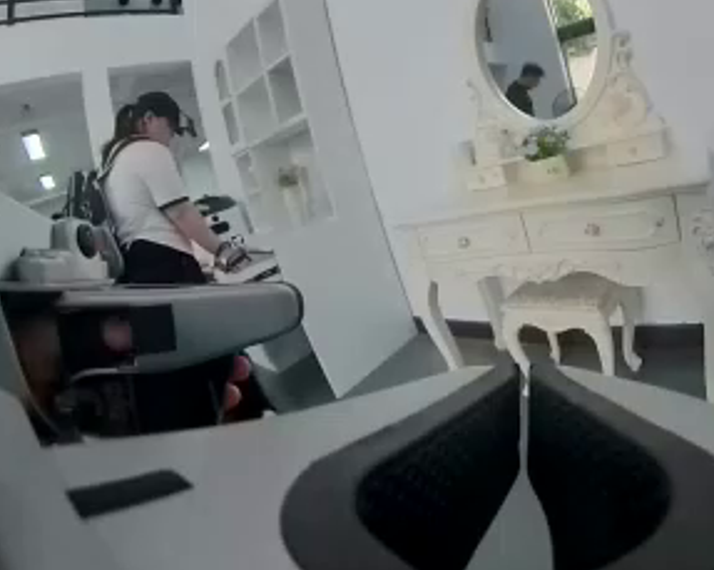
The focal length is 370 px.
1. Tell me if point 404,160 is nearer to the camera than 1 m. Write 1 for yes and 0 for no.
0
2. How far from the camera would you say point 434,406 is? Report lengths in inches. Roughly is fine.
Around 4 in.
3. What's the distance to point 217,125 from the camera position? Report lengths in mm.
Around 2719 mm.
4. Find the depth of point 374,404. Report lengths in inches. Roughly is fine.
Around 4 in.
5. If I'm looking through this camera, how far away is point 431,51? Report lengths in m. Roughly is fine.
Around 1.32 m.
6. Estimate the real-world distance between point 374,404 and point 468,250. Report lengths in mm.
Around 1032 mm.
